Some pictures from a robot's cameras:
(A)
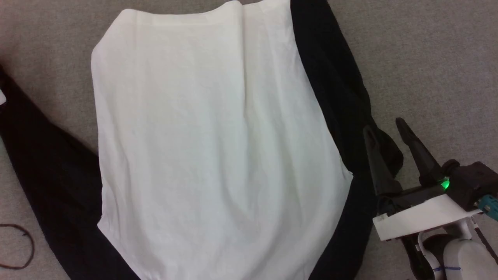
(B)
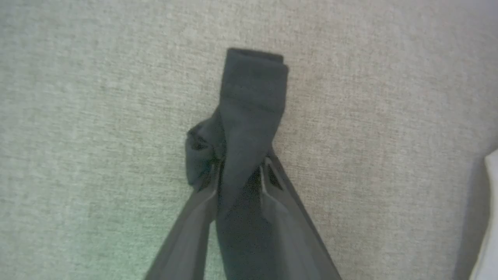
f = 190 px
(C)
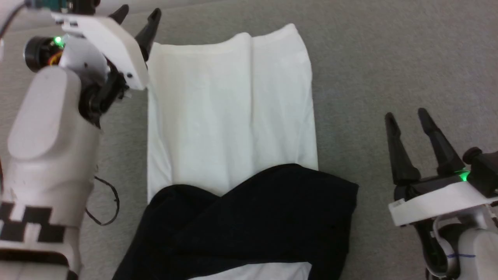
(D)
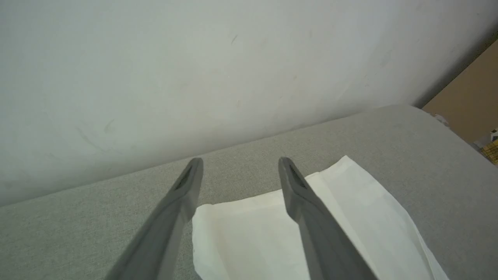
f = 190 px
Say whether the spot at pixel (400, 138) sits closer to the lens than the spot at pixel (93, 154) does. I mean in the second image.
no
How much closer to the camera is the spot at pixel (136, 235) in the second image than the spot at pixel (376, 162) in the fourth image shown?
25.6 cm
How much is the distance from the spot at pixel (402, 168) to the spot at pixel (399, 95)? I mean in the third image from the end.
4.5 cm
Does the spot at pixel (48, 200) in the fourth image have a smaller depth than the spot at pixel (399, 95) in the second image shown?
no
